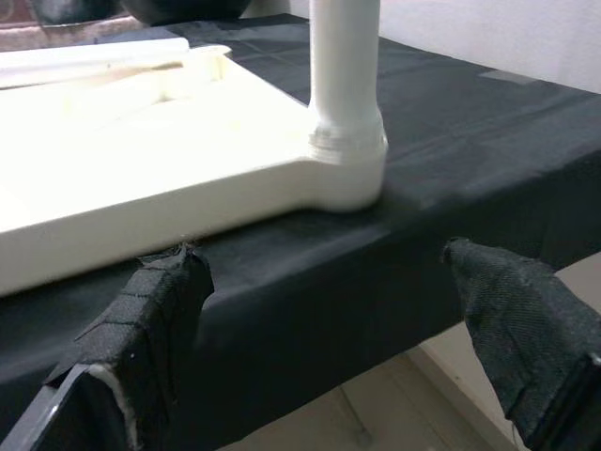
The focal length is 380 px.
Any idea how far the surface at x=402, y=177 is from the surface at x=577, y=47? Approximately 32.1 cm.
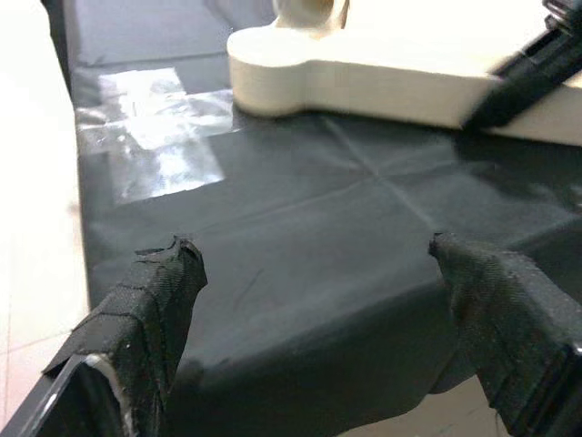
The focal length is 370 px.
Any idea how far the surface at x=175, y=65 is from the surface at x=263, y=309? Approximately 21.0 cm.
